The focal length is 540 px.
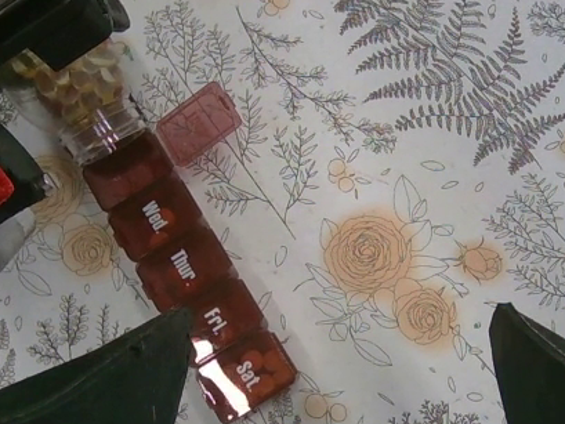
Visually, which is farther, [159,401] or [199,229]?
[199,229]

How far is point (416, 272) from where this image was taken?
0.261m

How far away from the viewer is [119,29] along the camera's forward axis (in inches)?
10.34

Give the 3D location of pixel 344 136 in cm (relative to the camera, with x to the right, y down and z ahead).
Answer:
(3.3, -4.0, 28.7)

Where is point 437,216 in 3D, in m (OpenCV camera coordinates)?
(0.078, 0.002, 0.268)

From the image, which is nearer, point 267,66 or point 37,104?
point 37,104

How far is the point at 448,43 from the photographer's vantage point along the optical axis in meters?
0.295

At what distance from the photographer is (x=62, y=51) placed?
16.8 cm

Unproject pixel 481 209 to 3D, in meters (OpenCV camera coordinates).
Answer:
(0.101, -0.002, 0.266)

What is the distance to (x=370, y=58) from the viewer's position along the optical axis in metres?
0.298

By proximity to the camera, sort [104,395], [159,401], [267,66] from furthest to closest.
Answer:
[267,66] > [159,401] > [104,395]

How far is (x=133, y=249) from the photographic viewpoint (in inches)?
10.27

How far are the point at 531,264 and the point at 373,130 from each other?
0.106m

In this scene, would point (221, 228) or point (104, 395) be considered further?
point (221, 228)

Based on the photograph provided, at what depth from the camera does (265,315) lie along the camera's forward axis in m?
0.265

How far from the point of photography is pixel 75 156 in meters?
0.278

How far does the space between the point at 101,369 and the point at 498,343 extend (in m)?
0.097

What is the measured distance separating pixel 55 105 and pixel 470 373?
22.8cm

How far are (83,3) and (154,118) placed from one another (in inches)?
5.76

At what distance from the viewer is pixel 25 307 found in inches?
11.08

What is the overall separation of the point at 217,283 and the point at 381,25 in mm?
169

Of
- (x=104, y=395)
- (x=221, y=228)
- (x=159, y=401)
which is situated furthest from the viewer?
(x=221, y=228)

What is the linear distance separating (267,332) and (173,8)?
193mm
